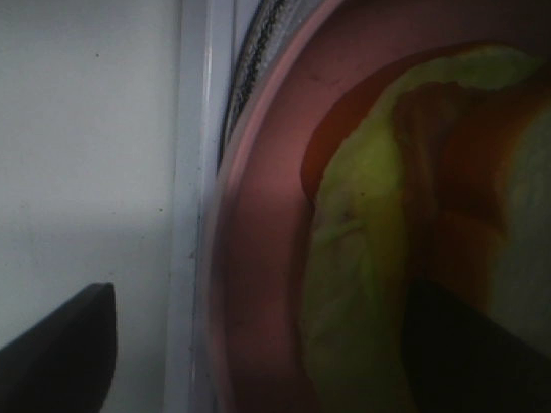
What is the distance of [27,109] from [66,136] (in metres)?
0.016

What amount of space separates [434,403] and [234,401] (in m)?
0.046

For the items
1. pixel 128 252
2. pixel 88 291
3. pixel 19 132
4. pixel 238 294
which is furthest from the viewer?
pixel 128 252

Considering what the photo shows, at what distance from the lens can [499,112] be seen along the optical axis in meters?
0.143

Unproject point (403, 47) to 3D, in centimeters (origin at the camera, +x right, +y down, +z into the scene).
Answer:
(4.2, -5.2, 16.5)

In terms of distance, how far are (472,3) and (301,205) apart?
0.296 feet

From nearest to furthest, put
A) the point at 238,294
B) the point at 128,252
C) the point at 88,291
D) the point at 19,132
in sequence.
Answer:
1. the point at 88,291
2. the point at 238,294
3. the point at 19,132
4. the point at 128,252

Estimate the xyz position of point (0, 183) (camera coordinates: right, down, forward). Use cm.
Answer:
(-9.6, -0.8, 17.4)

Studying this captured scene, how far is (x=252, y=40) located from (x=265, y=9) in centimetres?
1.0

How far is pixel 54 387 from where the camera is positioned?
8.7 cm

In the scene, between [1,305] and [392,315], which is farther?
[1,305]

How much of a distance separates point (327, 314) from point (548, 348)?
6.1 cm

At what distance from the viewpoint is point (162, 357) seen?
0.207 metres

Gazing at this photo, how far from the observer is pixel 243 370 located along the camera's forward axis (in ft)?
0.439

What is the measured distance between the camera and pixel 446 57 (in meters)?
0.156

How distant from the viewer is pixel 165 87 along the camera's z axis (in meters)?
0.197

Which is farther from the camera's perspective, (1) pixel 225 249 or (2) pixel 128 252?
(2) pixel 128 252

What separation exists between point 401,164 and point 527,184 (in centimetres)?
3.2

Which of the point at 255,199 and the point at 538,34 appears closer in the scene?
the point at 255,199

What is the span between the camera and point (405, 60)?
0.162 metres

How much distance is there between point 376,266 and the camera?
5.75 inches

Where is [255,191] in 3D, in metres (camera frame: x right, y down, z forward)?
(-0.006, -0.004, 0.141)

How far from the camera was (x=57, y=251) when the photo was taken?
7.28 inches
